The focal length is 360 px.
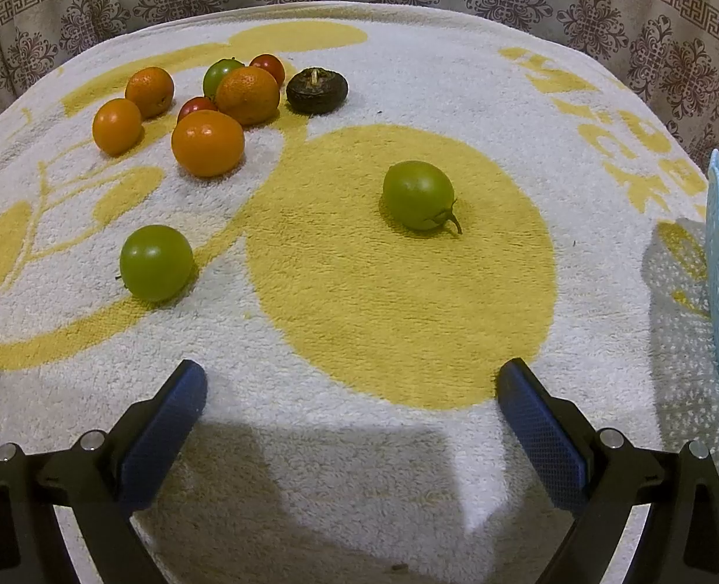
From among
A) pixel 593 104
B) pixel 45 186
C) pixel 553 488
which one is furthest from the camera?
pixel 593 104

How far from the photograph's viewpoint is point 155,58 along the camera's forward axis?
26.4 centimetres

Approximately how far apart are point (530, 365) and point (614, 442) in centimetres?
5.2

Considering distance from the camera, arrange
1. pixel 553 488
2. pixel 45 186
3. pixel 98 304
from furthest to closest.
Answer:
pixel 45 186, pixel 98 304, pixel 553 488

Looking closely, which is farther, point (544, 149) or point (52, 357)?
point (544, 149)

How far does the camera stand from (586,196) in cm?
16.1

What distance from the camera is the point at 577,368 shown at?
111 millimetres

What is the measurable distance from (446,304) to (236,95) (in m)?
0.16

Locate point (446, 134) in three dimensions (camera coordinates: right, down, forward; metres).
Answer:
(0.051, -0.090, 0.189)

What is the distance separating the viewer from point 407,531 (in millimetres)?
87

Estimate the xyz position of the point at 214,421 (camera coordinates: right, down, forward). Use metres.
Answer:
(-0.046, 0.042, 0.103)

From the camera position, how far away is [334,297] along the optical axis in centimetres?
13.0

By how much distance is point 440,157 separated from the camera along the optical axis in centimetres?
17.6

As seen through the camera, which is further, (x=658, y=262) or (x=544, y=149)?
(x=544, y=149)

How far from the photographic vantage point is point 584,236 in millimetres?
144

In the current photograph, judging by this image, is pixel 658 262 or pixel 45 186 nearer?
pixel 658 262

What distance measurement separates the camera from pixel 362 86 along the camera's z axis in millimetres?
222

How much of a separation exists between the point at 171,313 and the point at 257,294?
35 millimetres

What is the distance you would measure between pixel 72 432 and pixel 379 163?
0.18 m

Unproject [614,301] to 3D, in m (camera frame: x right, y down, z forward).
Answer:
(0.109, 0.006, 0.125)

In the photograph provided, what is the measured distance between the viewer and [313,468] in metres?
0.10

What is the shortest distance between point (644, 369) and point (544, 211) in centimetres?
8.7

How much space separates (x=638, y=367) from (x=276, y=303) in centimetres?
14.4
